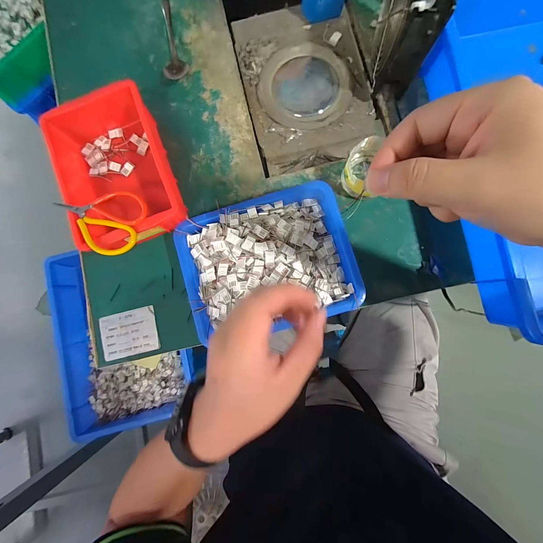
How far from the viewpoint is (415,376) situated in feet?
1.561

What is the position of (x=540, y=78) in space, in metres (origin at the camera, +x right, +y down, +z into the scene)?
(0.376, -0.270, 0.355)

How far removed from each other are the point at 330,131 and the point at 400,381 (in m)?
0.454

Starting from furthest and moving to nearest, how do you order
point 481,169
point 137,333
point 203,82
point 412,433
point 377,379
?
1. point 377,379
2. point 412,433
3. point 203,82
4. point 137,333
5. point 481,169

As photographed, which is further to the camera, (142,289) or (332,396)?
(332,396)

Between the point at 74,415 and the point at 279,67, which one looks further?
the point at 74,415

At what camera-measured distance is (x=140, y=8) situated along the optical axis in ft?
1.266

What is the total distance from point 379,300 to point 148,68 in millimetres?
480

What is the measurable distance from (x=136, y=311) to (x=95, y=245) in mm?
100

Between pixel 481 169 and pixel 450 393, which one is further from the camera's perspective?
pixel 450 393

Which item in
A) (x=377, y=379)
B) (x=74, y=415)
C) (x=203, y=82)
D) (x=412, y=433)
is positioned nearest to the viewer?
(x=203, y=82)

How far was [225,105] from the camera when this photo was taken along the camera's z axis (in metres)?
0.375

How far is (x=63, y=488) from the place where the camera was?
0.880 m

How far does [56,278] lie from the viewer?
57.7cm

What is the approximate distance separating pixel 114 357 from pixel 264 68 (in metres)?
0.462

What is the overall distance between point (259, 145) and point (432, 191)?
11.44 inches

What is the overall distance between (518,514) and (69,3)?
135.1 centimetres

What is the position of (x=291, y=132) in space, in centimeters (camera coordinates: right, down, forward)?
(2.9, -20.3, 37.1)

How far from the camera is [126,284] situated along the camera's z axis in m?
0.352

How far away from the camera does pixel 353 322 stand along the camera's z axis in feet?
1.946

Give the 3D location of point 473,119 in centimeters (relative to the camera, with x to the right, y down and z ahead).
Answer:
(10.7, -8.1, 13.5)

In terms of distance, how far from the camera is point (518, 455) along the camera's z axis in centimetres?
62.3

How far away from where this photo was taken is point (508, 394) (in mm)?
654
